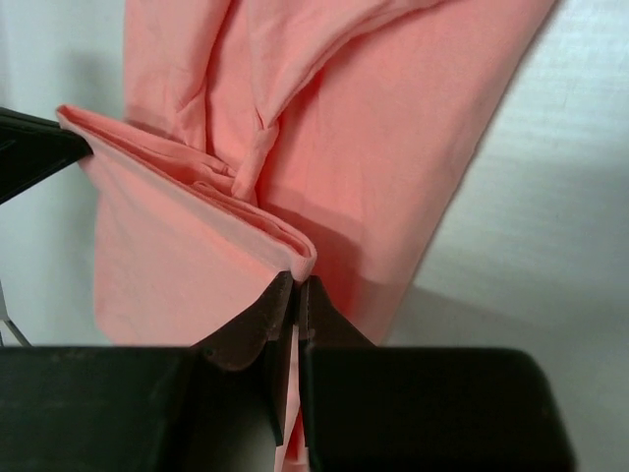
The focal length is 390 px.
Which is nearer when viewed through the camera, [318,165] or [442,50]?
[442,50]

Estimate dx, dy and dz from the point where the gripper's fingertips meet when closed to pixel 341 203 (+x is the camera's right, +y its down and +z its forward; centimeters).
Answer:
(1.8, -3.3, 1.8)

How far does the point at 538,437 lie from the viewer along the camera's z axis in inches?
1.19

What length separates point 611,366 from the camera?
12.2cm

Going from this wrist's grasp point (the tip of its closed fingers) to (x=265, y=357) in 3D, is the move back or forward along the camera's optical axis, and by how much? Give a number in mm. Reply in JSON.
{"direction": "back", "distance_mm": 75}

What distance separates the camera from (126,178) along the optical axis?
0.241m

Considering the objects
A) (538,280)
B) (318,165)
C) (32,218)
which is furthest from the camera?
(32,218)

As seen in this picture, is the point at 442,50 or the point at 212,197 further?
the point at 212,197

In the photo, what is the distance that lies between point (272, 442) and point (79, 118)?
0.242 metres

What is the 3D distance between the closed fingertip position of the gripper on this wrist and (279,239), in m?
0.030

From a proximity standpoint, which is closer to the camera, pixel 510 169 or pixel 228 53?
pixel 510 169

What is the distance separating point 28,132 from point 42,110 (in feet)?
0.532

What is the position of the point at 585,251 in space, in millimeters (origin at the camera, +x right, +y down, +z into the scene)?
(86, 3, 120)

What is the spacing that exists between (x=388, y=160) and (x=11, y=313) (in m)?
0.775

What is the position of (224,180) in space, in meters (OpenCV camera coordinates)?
(-0.047, -0.032, 0.201)

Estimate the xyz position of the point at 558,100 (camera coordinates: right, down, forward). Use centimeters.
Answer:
(7.5, -4.3, 11.6)

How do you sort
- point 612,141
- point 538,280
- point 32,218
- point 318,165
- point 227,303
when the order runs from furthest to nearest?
point 32,218 > point 227,303 > point 318,165 > point 538,280 > point 612,141

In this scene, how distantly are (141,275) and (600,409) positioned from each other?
0.272m

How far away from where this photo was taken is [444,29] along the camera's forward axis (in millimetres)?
129

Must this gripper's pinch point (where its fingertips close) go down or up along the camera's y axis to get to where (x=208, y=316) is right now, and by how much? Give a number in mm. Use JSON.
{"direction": "down", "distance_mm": 29}

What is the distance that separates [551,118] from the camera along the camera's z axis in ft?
0.389

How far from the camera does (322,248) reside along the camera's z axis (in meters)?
0.177

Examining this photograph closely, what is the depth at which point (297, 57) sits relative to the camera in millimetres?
157

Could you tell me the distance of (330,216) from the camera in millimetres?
172

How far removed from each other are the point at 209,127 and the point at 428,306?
0.148 metres

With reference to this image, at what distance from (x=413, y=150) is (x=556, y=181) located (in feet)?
0.158

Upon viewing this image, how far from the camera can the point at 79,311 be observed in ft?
1.410
